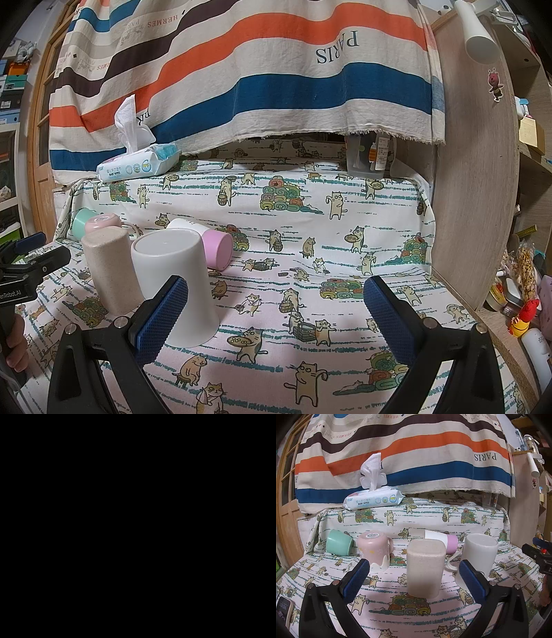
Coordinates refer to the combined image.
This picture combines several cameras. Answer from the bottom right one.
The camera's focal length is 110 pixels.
Quick check: how far is the striped cloth seen at 414,457 from the mint green cup seen at 339,542 in m? 0.413
Estimate the distance from the camera to the speckled beige cup seen at 425,567. Use m. 0.154
How far is the striped cloth seen at 414,457 beyond the taller white cup seen at 479,553 as seen from the camera in m? 0.183
Distance from the pink mug seen at 375,550 to the cat-print tablecloth seen at 414,612 in m? 0.157
